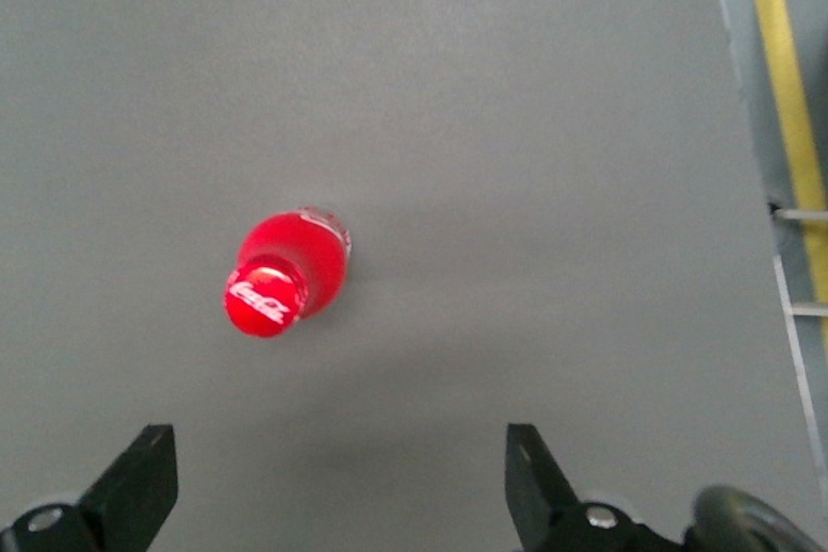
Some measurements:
Tell me how far into the scene the bottle at (283, 272) sits, measured from the camera. (Unit: meters)
Answer: 0.191 m
Gripper-to-bottle at (283, 272) alignment offset, please. (Unit: meters)
Answer: 0.020 m to the left, 0.038 m up
